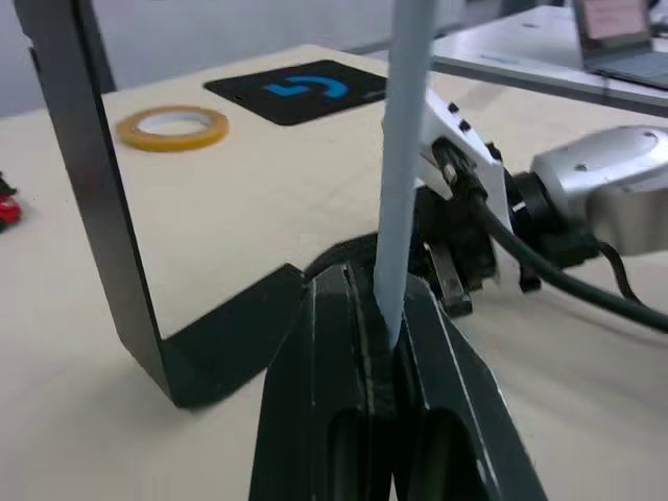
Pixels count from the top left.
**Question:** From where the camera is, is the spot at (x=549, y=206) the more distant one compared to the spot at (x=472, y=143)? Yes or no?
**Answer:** yes

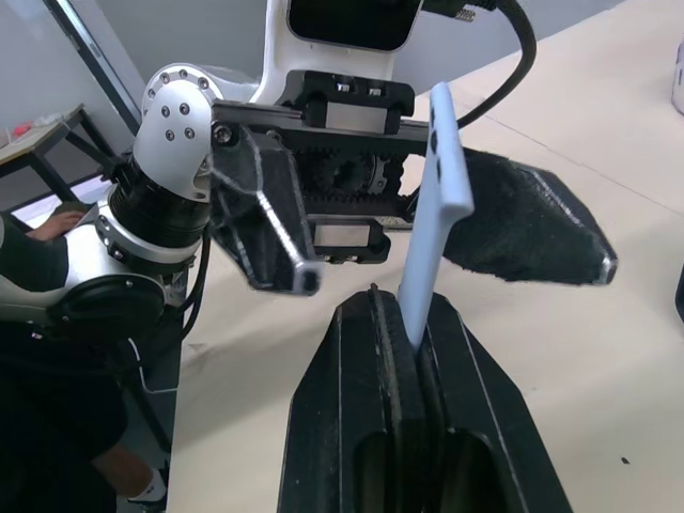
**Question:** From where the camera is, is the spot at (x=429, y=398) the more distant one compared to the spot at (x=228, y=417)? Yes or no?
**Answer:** no

